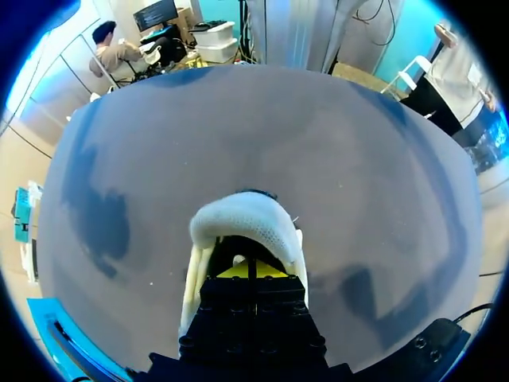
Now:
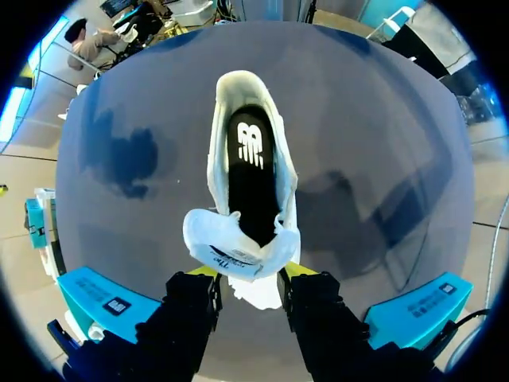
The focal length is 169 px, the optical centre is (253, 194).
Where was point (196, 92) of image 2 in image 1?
[185, 160]
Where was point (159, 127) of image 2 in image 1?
[135, 199]
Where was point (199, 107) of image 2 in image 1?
[185, 186]
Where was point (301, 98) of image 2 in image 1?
[329, 194]
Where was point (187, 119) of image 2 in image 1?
[168, 200]
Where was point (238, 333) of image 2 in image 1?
out of view
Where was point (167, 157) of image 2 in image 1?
[140, 244]
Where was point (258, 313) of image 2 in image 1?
out of view
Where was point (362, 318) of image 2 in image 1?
out of view
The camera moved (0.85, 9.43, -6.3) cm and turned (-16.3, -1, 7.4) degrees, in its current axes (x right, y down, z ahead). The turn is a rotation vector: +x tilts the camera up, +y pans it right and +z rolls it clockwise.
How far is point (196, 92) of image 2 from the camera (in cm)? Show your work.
Match in image 1: (185, 160)
Lens distortion: too large to triangulate
Depth by eye ≈ 24.9 cm
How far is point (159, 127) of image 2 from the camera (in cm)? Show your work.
Match in image 1: (135, 199)
Lens distortion: too large to triangulate
Depth by eye ≈ 25.6 cm
